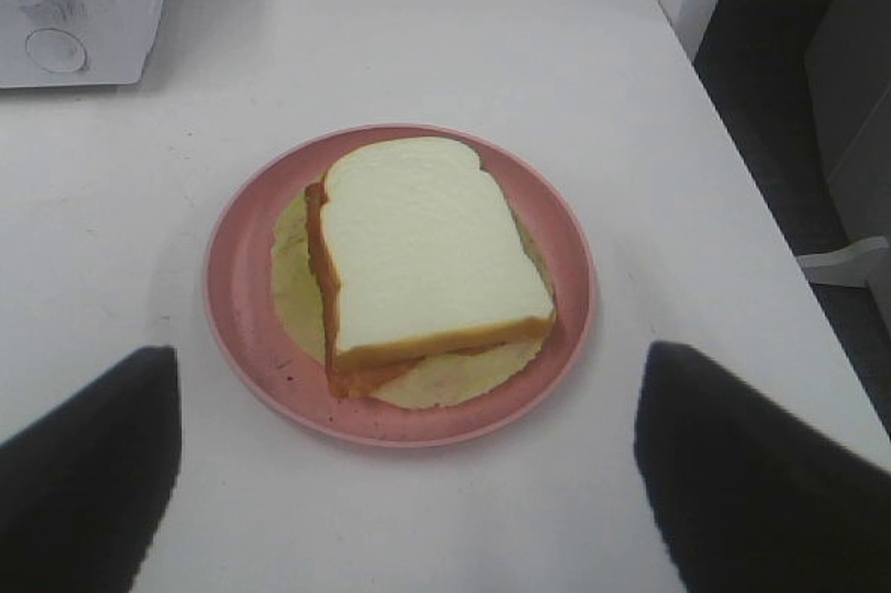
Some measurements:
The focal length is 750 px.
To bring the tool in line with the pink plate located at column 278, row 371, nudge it left.
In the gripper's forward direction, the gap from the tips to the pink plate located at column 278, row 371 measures 225 millimeters.
